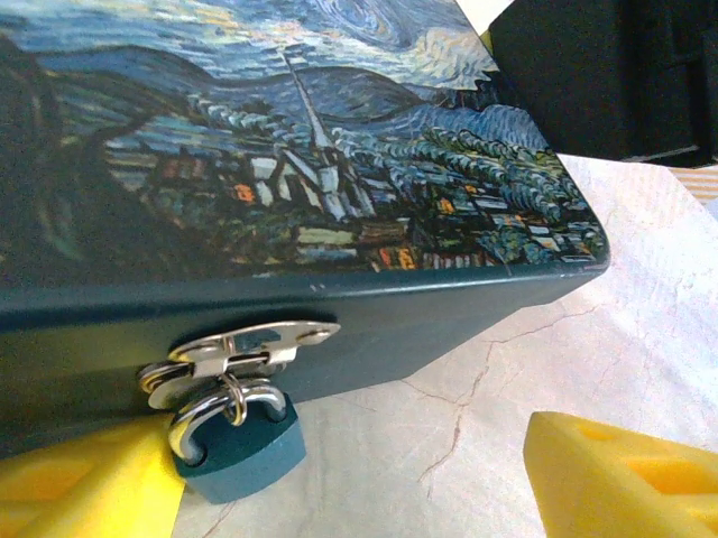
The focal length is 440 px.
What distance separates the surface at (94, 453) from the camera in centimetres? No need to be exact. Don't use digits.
seven centimetres
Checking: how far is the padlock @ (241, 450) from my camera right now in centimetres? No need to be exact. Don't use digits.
nine centimetres
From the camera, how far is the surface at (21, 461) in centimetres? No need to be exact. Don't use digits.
seven centimetres
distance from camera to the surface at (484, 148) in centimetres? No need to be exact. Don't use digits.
ten centimetres
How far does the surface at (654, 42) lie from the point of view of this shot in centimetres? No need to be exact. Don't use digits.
eleven centimetres
